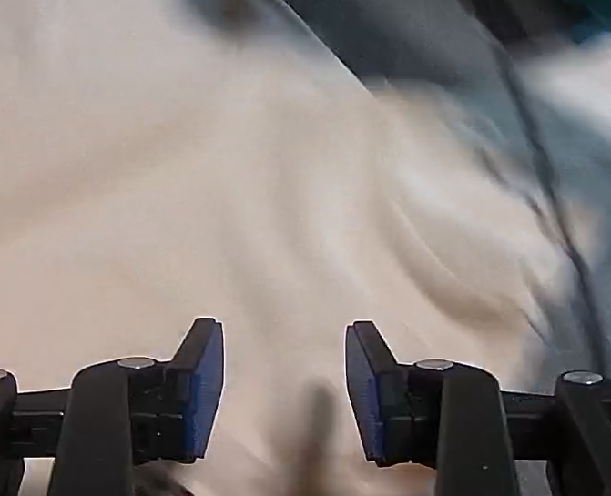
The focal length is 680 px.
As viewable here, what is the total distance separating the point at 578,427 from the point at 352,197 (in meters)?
0.17

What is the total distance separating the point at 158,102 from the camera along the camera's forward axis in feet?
0.87

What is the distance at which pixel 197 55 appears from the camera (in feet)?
0.96

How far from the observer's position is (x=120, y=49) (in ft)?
0.94

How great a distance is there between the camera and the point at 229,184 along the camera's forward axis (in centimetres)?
24.0

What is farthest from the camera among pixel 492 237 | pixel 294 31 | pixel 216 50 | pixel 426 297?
pixel 294 31

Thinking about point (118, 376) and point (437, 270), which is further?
point (437, 270)

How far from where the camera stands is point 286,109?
0.28 meters

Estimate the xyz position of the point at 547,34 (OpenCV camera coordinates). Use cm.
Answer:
(10.1, -8.6, 25.6)

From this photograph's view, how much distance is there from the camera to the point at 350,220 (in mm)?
243

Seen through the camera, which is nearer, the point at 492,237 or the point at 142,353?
the point at 142,353

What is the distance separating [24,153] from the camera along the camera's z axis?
0.743 feet

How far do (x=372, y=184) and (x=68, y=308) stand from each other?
0.12 meters

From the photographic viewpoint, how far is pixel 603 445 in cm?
7.7

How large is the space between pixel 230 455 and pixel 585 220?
0.20 m

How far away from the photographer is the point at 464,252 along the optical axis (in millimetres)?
248

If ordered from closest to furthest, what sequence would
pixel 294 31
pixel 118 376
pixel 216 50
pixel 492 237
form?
pixel 118 376, pixel 492 237, pixel 216 50, pixel 294 31

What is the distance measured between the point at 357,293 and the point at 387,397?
0.12 m

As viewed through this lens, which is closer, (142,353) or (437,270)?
(142,353)

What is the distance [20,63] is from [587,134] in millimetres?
292

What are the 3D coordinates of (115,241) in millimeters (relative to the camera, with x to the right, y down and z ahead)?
(-60, -1, 210)

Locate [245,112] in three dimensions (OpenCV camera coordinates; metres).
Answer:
(-0.024, -0.055, 0.269)

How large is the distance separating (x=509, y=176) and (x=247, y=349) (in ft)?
0.53
